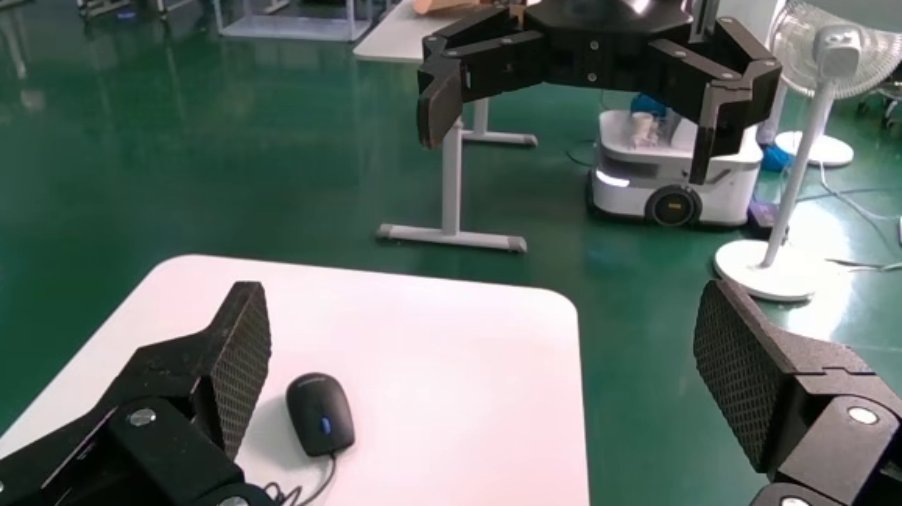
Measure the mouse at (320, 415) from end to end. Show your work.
Real size ≈ 8.0 cm
Edges: (307, 374), (333, 453)
Apparent size = sqrt((333 - 307)^2 + (453 - 374)^2) = 83 px
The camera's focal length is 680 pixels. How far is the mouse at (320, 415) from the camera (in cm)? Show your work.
Depth = focal length * real size / apparent size = 680 * 8.0 / 83 = 65.5 cm
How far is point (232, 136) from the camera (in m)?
2.747
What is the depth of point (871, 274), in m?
2.047
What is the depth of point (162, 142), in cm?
269.7
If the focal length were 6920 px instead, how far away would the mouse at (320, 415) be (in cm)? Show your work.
Depth = focal length * real size / apparent size = 6920 * 8.0 / 83 = 667.0 cm
